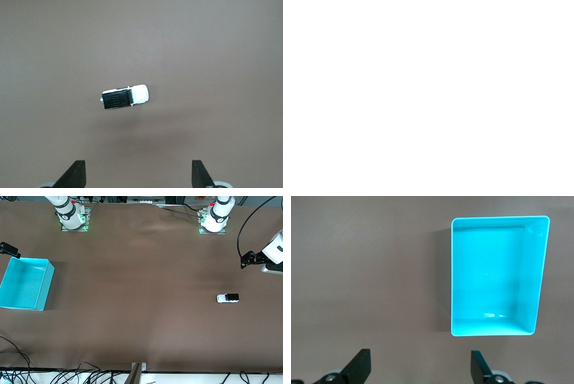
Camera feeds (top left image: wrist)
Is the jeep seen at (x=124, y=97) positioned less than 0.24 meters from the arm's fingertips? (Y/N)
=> N
